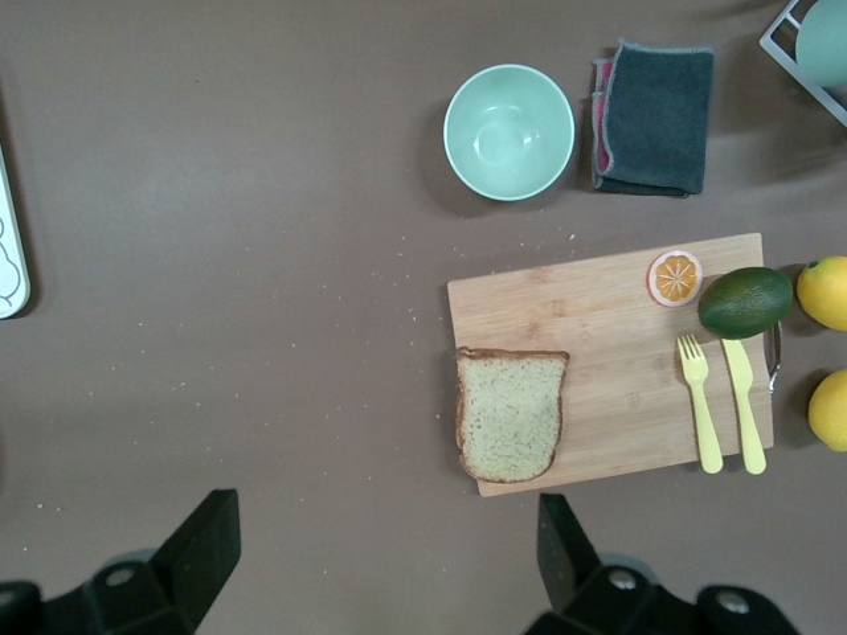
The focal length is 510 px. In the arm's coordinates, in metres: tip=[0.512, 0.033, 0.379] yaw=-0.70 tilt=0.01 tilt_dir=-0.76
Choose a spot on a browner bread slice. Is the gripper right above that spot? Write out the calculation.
Browner bread slice: at (510, 389)
Where the gripper would land: (408, 334)
Offset right in the image ≈ 0.103 m
Offset up in the image ≈ -0.054 m
Image right, in the arm's axes = (cos(yaw), sin(yaw)) = (cos(-0.70), sin(-0.70)) = (0.765, -0.644)
Image up, in the arm's axes = (-sin(yaw), cos(yaw)) = (0.644, 0.765)
Move = offset right * image right + offset up * image up = 0.103 * (0.765, -0.644) + (-0.054) * (0.644, 0.765) = (0.044, -0.108) m
Goal = tip + move = (0.512, 0.033) + (0.044, -0.108) = (0.556, -0.075) m
Length of the move = sqrt(0.044^2 + (-0.108)^2) = 0.117 m
Lined up (within 0.02 m)? 0.117 >= 0.02, so no
